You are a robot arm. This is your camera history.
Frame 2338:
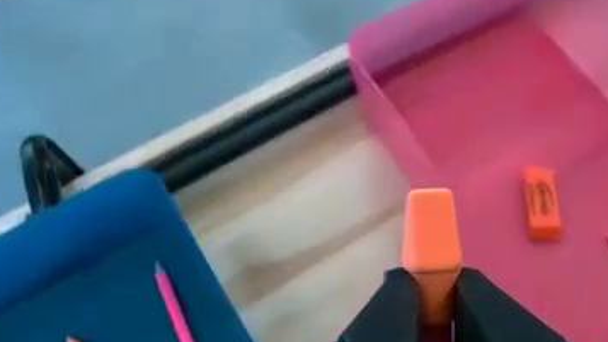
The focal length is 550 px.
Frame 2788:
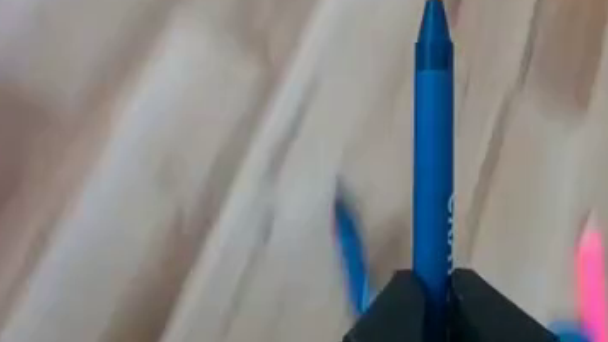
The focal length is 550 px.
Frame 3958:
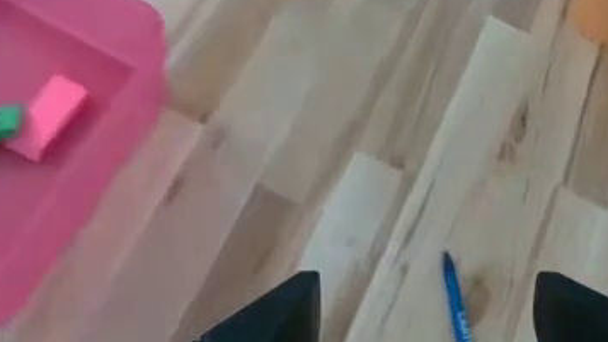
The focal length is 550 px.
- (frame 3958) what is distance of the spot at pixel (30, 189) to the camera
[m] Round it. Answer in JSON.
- {"answer_m": 0.34}
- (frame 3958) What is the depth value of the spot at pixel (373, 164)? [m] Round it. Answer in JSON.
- {"answer_m": 0.36}
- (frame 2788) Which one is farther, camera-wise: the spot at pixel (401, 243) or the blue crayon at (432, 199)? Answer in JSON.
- {"answer": "spot at pixel (401, 243)"}
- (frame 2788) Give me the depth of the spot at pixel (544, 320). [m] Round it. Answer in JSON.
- {"answer_m": 0.21}
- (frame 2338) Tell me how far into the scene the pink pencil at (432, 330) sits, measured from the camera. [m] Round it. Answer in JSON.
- {"answer_m": 0.09}
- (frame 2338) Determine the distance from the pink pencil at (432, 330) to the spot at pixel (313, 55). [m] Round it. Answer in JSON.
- {"answer_m": 1.49}
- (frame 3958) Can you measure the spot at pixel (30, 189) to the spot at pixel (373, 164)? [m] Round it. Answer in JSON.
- {"answer_m": 0.20}
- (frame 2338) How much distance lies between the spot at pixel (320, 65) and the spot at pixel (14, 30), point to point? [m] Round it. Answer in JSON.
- {"answer_m": 1.51}
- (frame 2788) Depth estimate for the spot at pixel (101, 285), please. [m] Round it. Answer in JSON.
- {"answer_m": 0.19}
